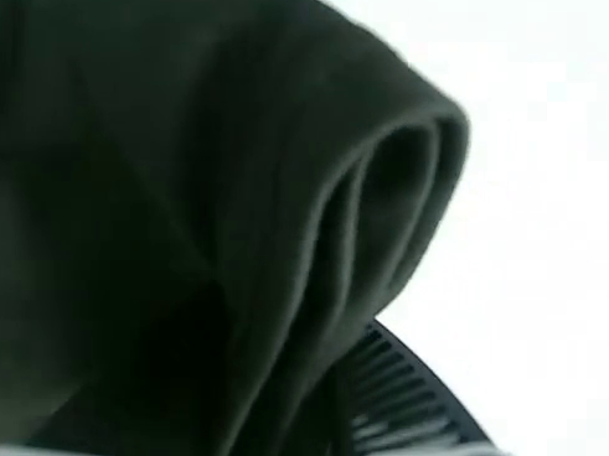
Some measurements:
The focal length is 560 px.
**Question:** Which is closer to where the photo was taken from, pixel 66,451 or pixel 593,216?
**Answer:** pixel 66,451

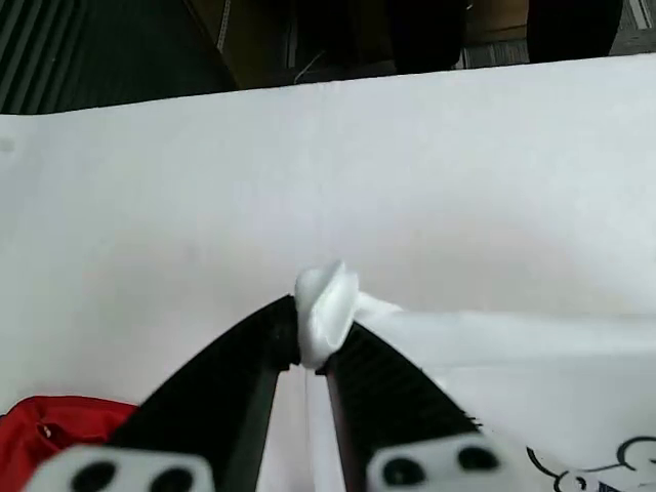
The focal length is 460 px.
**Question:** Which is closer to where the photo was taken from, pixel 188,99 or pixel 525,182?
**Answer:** pixel 525,182

